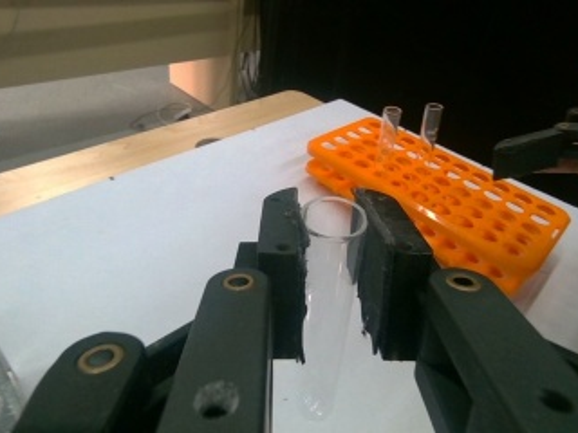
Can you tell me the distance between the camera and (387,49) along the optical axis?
1.229 metres

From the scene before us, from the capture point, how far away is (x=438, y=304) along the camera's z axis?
0.227 feet

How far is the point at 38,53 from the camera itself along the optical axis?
1302mm

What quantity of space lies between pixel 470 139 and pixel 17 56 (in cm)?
144.5

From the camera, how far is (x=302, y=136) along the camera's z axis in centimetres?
53.0

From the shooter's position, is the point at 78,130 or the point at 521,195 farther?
the point at 78,130

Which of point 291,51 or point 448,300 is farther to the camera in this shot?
point 291,51

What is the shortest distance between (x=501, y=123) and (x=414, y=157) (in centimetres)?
78.3

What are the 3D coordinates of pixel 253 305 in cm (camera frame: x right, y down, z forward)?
(-0.6, 1.5, 6.7)

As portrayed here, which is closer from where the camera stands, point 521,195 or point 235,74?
point 521,195

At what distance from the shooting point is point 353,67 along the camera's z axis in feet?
4.423

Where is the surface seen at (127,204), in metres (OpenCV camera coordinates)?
(-0.155, -0.011, 0.375)

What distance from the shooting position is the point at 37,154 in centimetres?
155.6

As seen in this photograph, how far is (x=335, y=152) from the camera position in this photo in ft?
1.347

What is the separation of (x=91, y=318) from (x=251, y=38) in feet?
5.669

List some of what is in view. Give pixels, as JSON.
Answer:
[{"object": "glass tube", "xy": [326, 298]}]

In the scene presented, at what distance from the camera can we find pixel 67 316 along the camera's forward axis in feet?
0.898

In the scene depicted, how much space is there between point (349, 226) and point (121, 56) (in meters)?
1.677
